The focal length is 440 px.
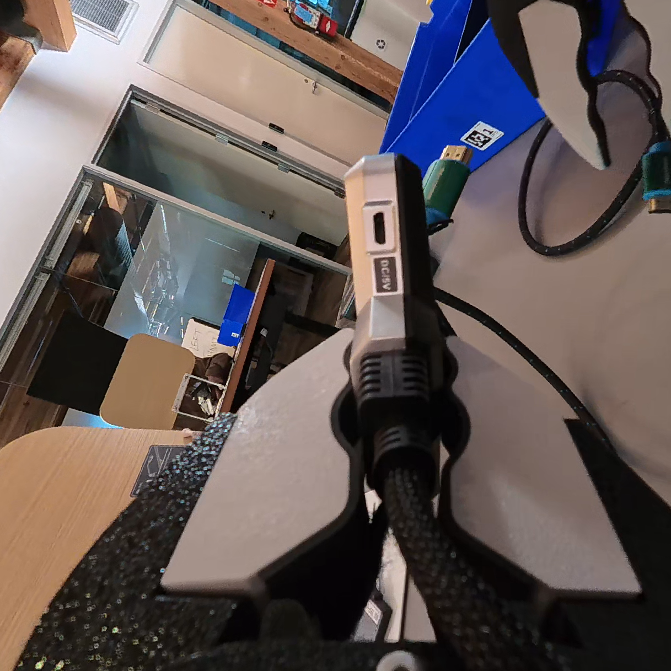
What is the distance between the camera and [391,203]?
0.341 feet

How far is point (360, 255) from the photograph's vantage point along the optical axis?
10.5 cm

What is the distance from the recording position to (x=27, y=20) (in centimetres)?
431.3

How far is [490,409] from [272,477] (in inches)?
1.86

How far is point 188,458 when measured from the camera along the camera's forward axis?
8.7cm

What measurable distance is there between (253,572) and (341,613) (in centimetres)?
21.4

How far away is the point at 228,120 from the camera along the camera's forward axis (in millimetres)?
4778

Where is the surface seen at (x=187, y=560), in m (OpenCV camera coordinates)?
(-0.021, 0.034, 0.067)

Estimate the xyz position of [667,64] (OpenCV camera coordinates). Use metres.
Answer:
(0.157, -0.126, 0.199)

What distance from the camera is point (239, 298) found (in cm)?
223.4

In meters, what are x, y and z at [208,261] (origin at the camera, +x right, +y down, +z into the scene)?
(-1.110, -0.650, 4.376)

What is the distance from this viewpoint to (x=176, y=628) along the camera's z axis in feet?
0.191

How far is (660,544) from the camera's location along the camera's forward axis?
0.195 ft

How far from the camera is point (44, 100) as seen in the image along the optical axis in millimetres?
4285
